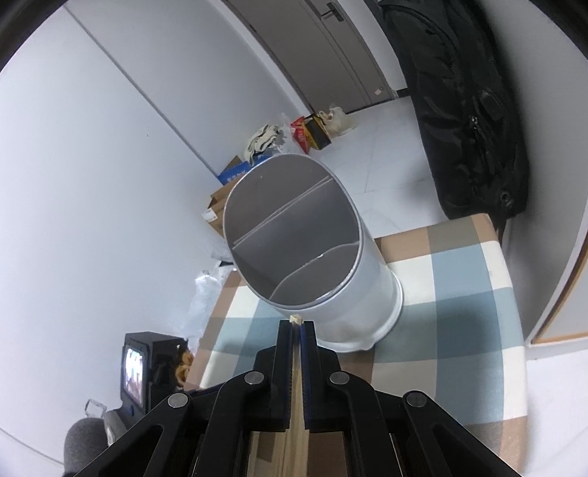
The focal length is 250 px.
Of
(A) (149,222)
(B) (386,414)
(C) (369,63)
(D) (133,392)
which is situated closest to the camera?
(B) (386,414)

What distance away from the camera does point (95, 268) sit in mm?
767

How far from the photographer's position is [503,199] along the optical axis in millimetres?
252

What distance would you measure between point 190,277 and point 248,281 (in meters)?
1.057

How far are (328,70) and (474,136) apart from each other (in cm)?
224.6

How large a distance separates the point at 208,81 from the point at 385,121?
52.06 inches

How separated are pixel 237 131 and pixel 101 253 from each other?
1187 millimetres

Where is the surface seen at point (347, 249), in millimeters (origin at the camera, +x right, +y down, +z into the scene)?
(39, 8, 179)

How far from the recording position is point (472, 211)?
1.034 ft

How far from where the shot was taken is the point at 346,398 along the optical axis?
6.2 centimetres

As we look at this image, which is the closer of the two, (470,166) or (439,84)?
(439,84)

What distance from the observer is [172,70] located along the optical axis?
116.3 centimetres

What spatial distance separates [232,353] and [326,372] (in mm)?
288

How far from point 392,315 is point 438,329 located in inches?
1.96

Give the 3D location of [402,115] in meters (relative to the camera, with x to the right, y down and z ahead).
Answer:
(0.815, -0.966, 1.589)

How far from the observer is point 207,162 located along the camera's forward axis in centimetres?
133.9

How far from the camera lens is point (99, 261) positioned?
0.786 meters

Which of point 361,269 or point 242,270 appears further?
point 242,270

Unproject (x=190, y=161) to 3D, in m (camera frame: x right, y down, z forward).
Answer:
(-0.568, -0.437, 1.240)

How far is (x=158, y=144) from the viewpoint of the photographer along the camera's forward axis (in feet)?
3.553

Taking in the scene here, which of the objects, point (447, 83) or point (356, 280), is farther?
point (447, 83)

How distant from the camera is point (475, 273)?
20.7 cm

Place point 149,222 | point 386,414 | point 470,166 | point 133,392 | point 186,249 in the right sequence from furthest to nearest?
point 186,249, point 149,222, point 470,166, point 133,392, point 386,414
